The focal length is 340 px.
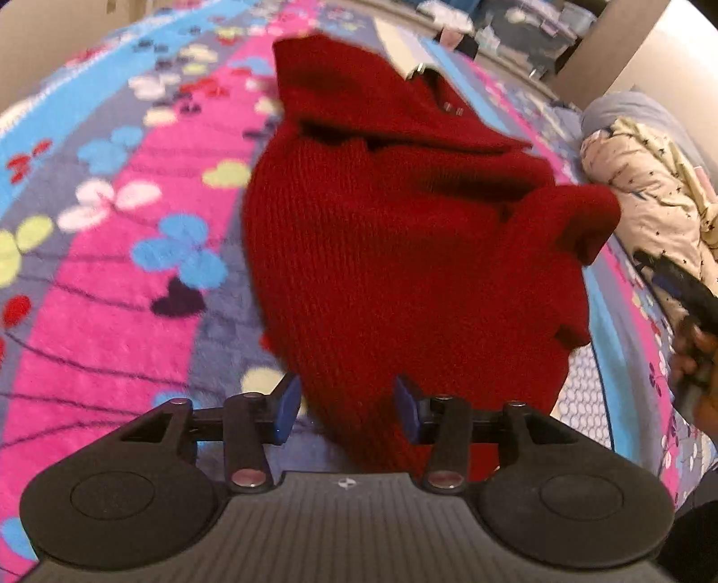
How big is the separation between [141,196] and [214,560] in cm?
26.0

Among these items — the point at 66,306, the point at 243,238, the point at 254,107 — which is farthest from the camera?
the point at 254,107

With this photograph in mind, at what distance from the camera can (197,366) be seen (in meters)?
0.172

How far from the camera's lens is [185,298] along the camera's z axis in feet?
0.624

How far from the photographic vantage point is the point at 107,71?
289mm

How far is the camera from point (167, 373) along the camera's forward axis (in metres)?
0.164

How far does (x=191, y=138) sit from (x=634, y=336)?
0.686 meters

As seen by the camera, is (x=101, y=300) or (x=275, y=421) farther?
(x=101, y=300)

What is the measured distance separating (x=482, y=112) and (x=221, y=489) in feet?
2.808

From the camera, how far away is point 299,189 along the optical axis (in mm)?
249

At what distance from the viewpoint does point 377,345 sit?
20.2 centimetres

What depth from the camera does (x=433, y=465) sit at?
65 millimetres

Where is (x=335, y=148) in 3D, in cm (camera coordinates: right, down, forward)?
(-1.4, -15.1, 30.8)

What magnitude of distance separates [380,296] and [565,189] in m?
0.268

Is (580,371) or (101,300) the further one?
(580,371)

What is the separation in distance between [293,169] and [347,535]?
0.888 ft

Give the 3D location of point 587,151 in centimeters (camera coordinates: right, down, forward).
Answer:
(71.3, -44.5, 74.0)

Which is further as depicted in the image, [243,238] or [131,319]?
[243,238]

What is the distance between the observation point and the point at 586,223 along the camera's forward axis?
13.27 inches

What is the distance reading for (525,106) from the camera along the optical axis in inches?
40.73

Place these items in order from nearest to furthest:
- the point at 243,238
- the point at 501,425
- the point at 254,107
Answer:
the point at 501,425 < the point at 243,238 < the point at 254,107

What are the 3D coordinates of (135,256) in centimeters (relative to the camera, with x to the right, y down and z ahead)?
(-14.3, -2.9, 19.0)

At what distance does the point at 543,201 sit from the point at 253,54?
1.629ft
